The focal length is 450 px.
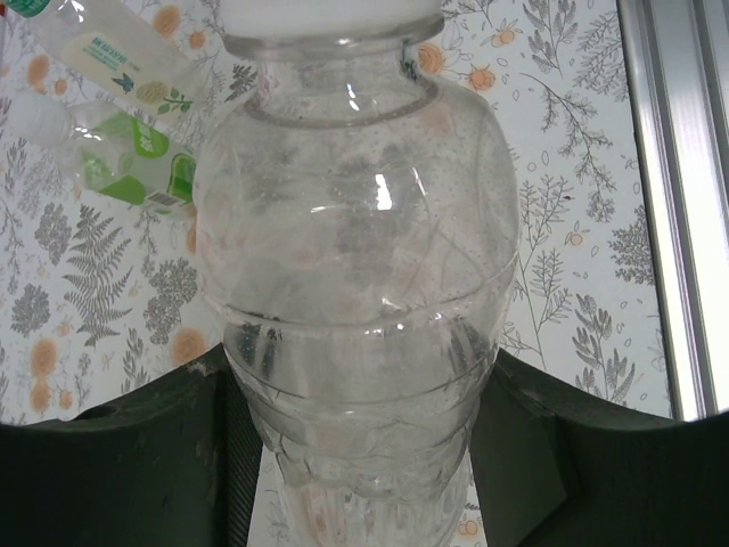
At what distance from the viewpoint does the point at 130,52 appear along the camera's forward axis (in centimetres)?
36.6

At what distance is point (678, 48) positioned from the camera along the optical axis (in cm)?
30.6

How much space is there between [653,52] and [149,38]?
0.400 meters

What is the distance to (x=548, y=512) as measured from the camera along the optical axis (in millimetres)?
75

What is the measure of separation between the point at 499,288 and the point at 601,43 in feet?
0.640

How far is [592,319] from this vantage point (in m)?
0.300

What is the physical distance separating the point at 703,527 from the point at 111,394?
493mm

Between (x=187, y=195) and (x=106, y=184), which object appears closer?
(x=106, y=184)

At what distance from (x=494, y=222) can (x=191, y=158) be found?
273 millimetres

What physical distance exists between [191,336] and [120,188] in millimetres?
145

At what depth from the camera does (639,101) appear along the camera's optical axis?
0.309 meters

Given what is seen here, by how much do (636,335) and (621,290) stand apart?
3.1 centimetres

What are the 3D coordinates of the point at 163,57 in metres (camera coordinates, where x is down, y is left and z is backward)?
(-0.196, 0.177, -0.399)

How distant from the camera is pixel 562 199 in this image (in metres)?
0.318

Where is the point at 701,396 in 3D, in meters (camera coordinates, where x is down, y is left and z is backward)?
(0.075, -0.211, -0.274)

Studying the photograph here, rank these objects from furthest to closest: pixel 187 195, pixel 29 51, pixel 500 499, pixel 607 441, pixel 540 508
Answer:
pixel 29 51
pixel 187 195
pixel 500 499
pixel 540 508
pixel 607 441

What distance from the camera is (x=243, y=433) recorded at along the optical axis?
112 millimetres

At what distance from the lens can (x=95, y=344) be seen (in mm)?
454

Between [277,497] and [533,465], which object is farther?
[277,497]

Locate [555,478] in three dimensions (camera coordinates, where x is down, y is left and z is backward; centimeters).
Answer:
(3.3, -3.1, -7.1)

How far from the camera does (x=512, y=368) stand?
0.104m

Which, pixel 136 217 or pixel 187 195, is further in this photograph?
pixel 136 217

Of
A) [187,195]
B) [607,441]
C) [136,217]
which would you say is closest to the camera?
[607,441]
